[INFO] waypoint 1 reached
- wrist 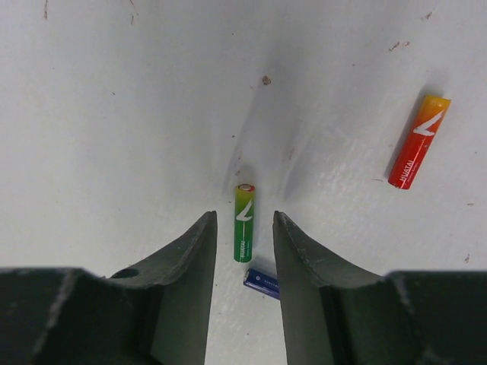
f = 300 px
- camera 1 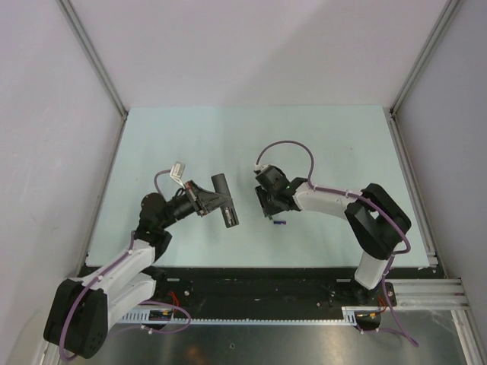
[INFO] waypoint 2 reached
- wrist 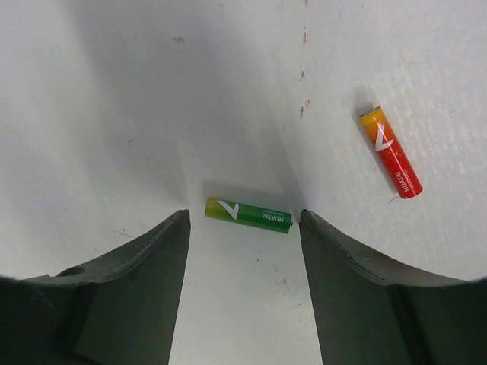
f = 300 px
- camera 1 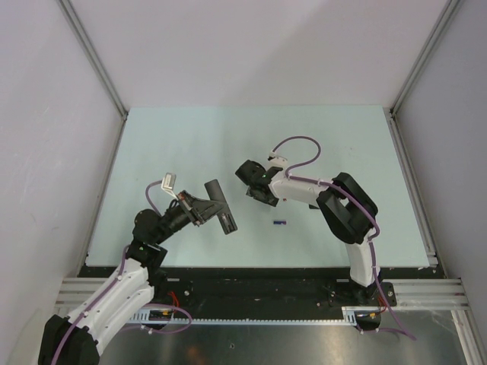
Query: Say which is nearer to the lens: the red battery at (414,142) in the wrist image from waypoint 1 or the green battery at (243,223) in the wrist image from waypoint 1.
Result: red battery
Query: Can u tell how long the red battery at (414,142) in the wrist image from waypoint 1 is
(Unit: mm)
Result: 42
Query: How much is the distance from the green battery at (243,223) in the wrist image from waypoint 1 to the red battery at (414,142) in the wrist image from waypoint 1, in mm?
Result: 89
